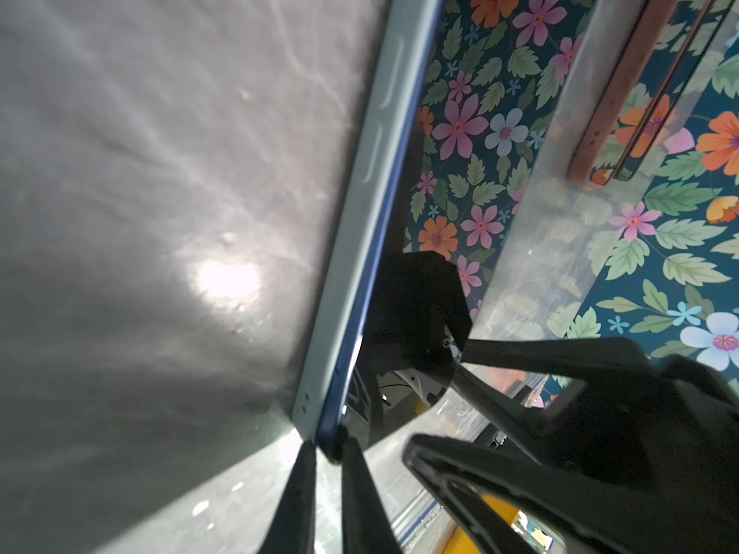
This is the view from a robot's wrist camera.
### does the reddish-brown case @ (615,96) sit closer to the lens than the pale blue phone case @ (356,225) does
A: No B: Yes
A

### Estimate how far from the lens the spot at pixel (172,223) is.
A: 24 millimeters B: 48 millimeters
B

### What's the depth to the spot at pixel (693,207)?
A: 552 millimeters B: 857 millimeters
A

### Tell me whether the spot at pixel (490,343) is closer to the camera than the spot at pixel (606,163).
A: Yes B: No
A

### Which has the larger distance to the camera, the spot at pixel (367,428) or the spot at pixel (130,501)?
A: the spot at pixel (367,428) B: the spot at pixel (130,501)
A

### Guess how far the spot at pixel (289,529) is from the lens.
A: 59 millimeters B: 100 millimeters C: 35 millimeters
A

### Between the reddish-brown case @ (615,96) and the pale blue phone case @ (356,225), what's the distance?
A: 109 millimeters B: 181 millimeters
B

